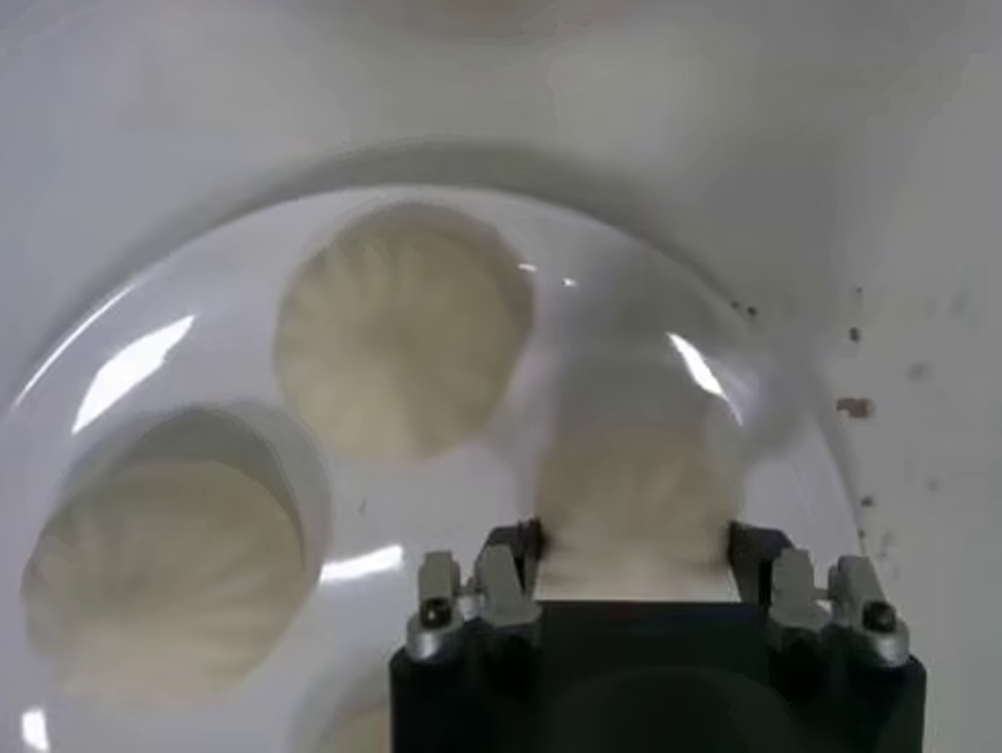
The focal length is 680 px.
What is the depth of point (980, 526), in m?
0.285
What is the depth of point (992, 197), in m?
0.287
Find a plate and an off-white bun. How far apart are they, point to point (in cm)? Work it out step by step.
Plate: pixel (643, 344), depth ≈ 25.3 cm
Off-white bun: pixel (166, 586), depth ≈ 21.2 cm
Gap in the image plane ≈ 17.1 cm
Depth gap = 25.3 − 21.2 = 4.1 cm
Distance = √(gap in the image plane² + depth gap²) = √(17.1² + 4.1²) = 17.6 cm
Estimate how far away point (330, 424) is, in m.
0.234
